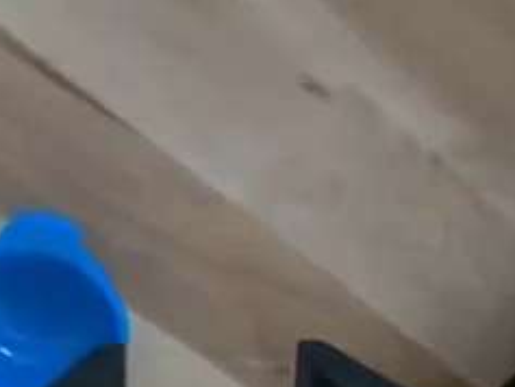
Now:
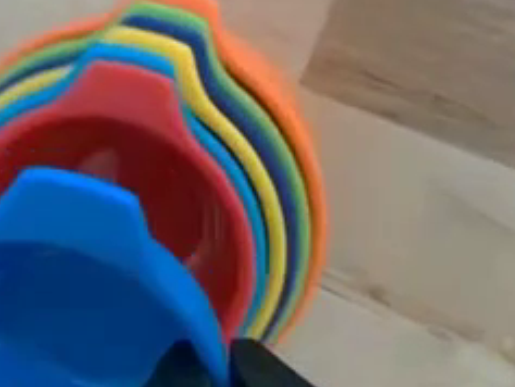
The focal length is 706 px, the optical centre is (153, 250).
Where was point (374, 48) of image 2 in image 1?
out of view
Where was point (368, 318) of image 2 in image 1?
out of view
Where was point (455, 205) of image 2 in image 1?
out of view
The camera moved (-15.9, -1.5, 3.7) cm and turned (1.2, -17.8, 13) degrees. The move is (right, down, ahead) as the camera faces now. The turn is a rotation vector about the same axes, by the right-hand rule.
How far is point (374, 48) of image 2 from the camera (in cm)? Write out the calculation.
Match in image 1: out of view, so can't triangulate
Estimated depth ≈ 17.7 cm
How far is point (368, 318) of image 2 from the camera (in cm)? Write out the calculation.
Match in image 1: out of view, so can't triangulate
Estimated depth ≈ 20.6 cm
